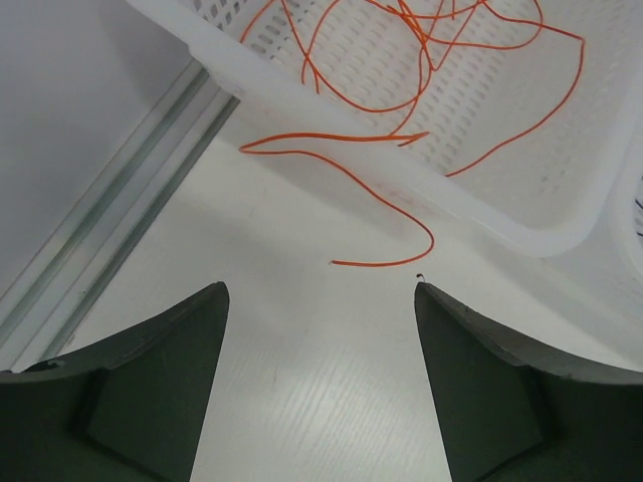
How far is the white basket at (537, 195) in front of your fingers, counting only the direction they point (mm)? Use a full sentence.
Moving straight along its axis, the tool tip reaches the level of the white basket at (537, 195) after 80 millimetres.
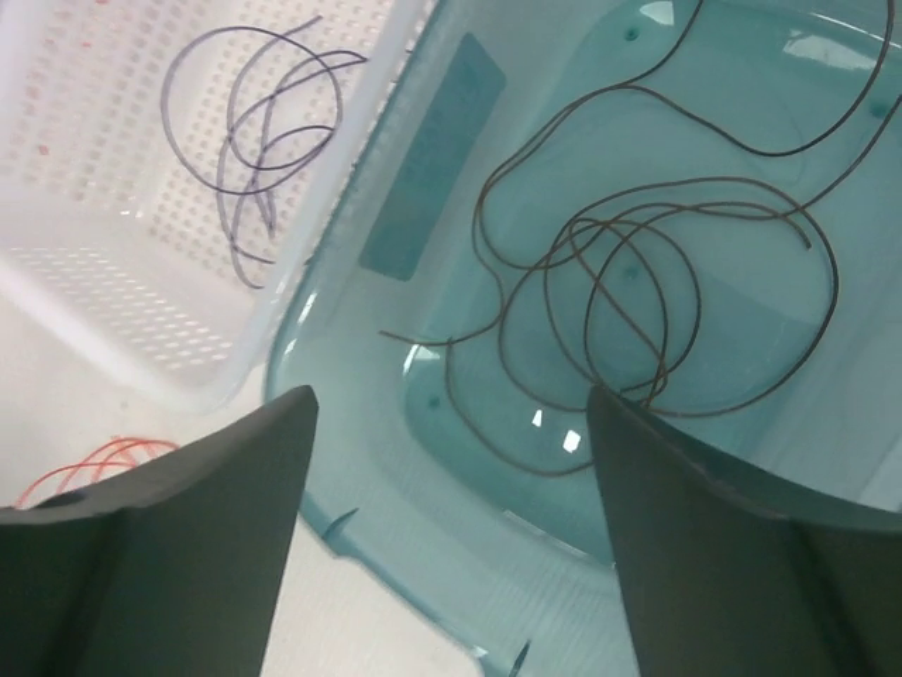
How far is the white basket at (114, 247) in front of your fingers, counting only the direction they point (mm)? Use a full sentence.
Moving straight along its axis, the tool tip reaches the level of the white basket at (114, 247) after 222 millimetres.
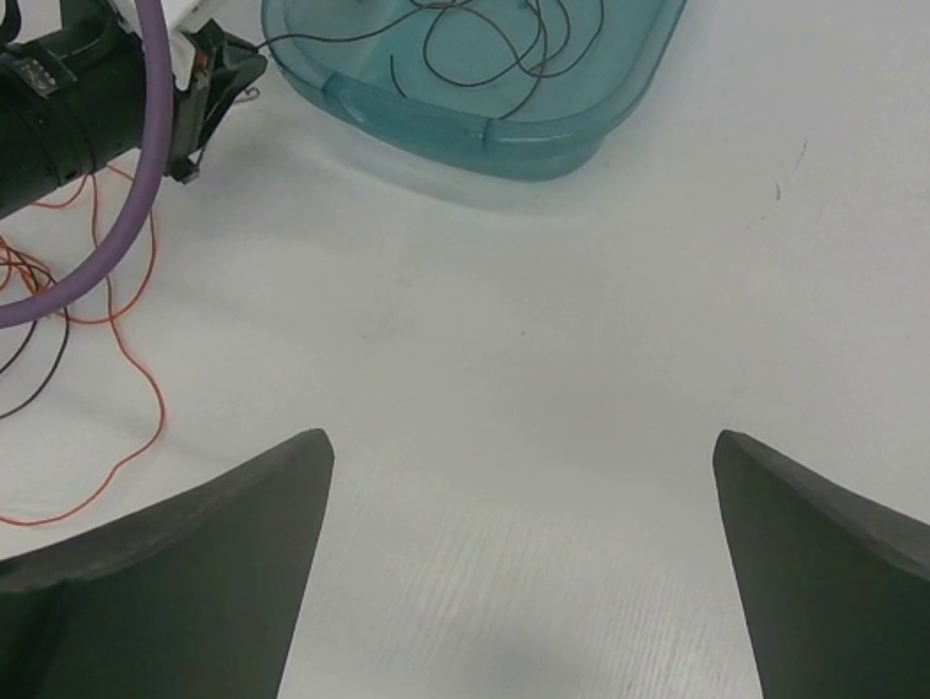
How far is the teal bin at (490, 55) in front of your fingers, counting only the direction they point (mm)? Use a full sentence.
Moving straight along its axis, the tool tip reaches the level of the teal bin at (490, 55) after 424 millimetres.
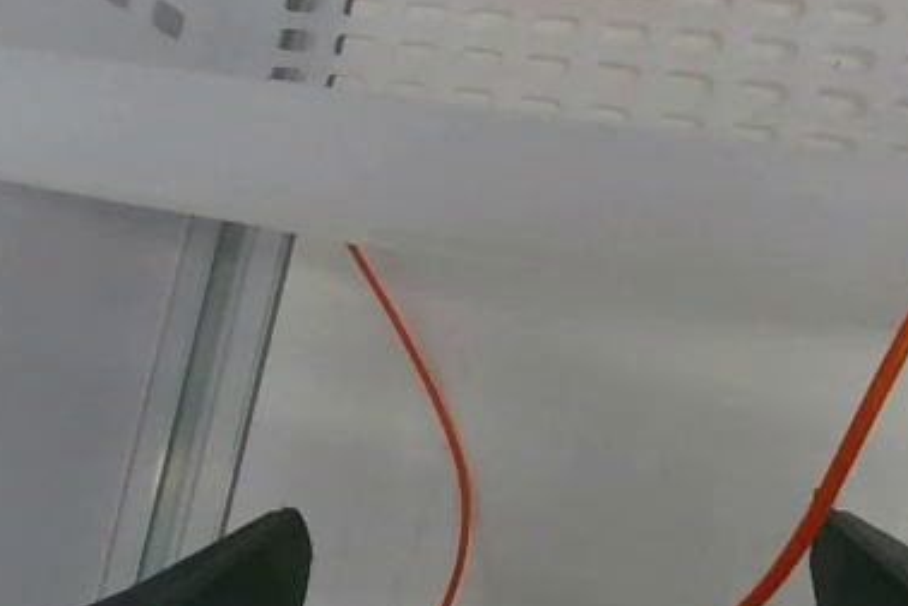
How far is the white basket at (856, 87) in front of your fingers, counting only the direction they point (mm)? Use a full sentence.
Moving straight along its axis, the tool tip reaches the level of the white basket at (856, 87) after 95 millimetres.
